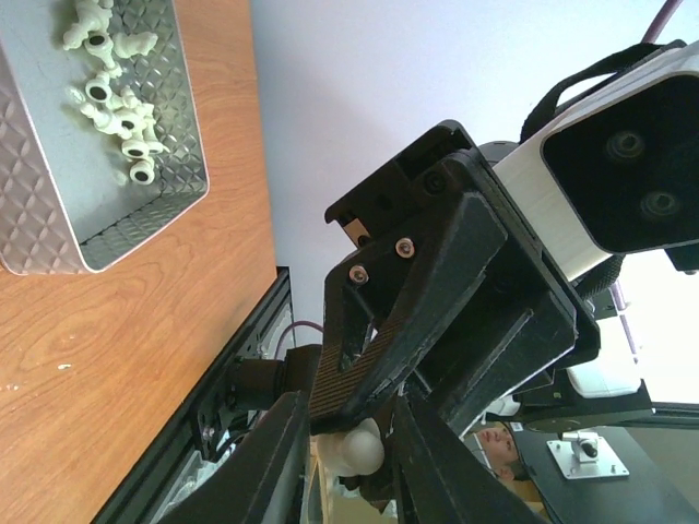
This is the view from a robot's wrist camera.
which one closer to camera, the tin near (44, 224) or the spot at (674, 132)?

spot at (674, 132)

